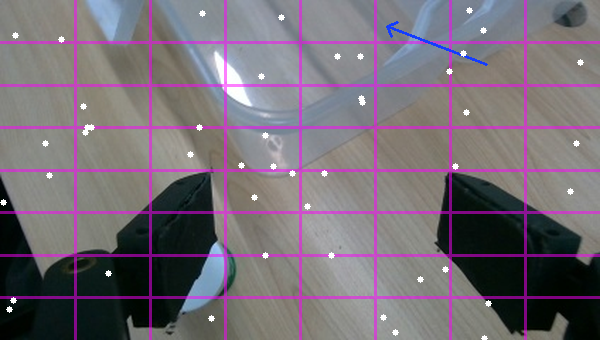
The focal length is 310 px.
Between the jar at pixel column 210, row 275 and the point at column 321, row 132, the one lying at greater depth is the point at column 321, row 132.
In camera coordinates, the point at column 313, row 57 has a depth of 0.267 meters.
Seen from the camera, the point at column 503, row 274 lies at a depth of 0.072 meters.
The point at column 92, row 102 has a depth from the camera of 0.236 meters.
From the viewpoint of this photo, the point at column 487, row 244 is 0.076 meters away.
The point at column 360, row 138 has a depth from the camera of 0.247 meters.
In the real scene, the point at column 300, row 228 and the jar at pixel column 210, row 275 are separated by 0.080 meters, point to point.
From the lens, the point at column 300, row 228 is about 0.220 meters away.
